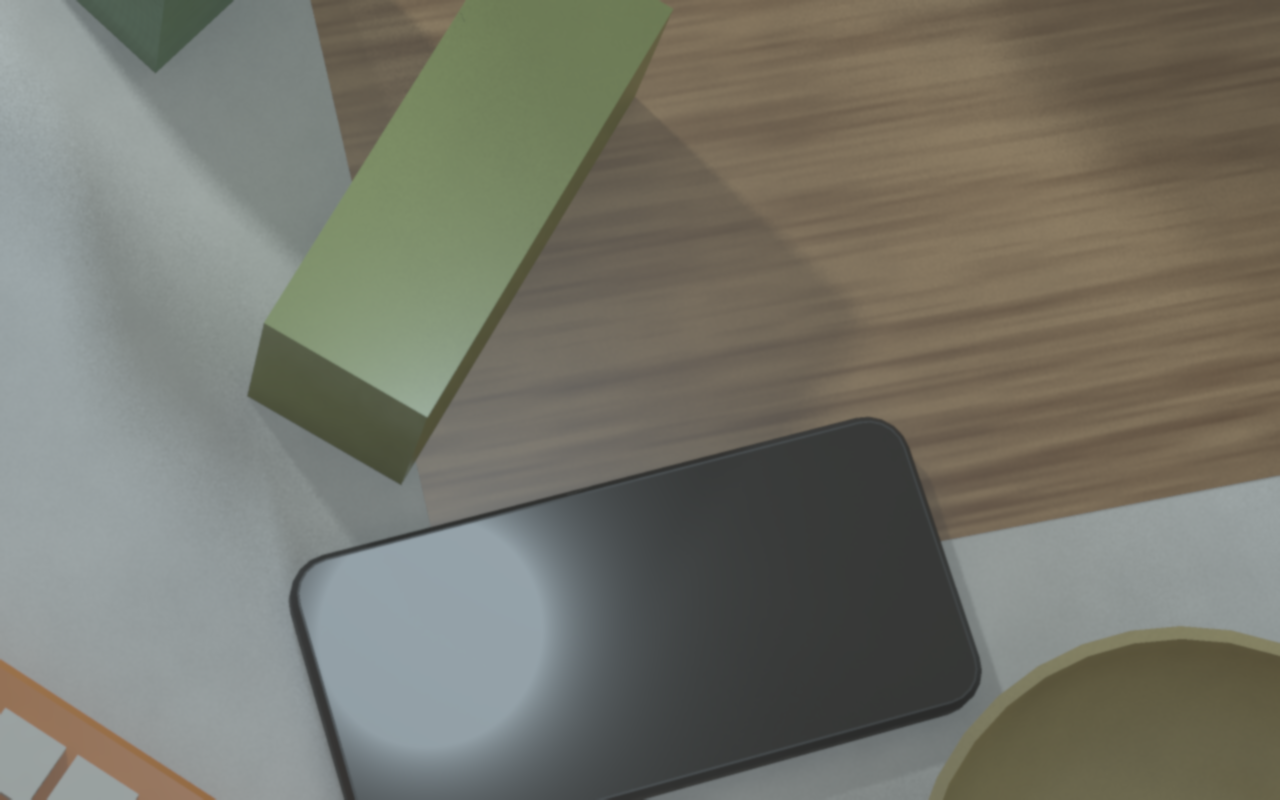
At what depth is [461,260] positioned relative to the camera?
86.0 centimetres

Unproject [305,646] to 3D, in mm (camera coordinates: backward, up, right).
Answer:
(-877, -56, -76)

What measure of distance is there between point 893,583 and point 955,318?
0.236 feet

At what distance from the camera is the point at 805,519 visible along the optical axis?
0.904m

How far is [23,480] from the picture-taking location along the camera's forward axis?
34.83 inches

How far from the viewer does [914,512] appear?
0.909 m

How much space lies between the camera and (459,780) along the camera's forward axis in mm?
872

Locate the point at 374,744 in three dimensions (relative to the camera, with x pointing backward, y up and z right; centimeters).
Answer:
(-87.1, -7.7, -6.0)

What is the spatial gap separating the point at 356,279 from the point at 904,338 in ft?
0.484

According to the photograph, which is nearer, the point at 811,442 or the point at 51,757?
the point at 51,757

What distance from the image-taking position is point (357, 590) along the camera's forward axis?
881 mm

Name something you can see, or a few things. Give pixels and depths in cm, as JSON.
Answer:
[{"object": "block", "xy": [449, 220], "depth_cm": 86.2}]

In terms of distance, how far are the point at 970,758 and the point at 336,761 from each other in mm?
142

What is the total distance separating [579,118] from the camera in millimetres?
875

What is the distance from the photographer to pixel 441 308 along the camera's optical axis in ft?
2.808

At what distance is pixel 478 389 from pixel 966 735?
143 millimetres
